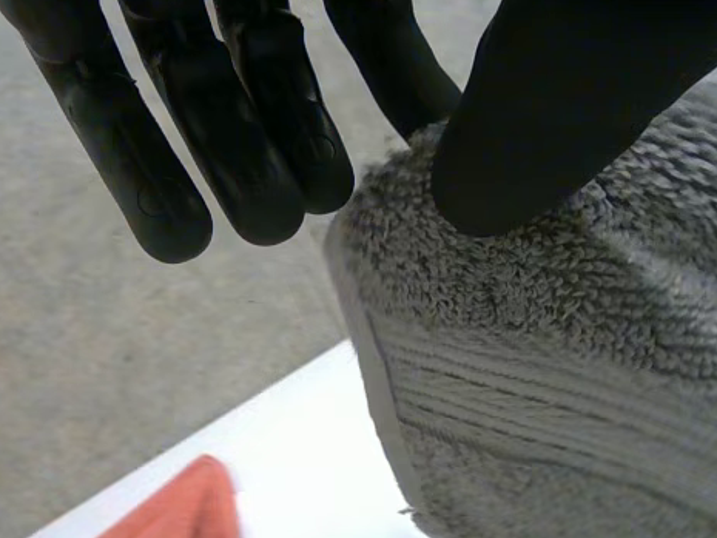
Of the two, the point at (375,477) and the point at (23,322), which is closest to the camera?
Answer:
the point at (375,477)
Determine whether the point at (84,504) is located at a distance greater than 30 cm from the camera.
Answer:
yes
Which one is deeper in the image, the point at (265,333) or the point at (14,330)?
Answer:
the point at (265,333)
In this photo, does the point at (227,353) lie less than 25 cm from the point the shot was taken from?
Answer:
no
Distance of the point at (93,302) from the lens?
Answer:
approximately 56.5 cm
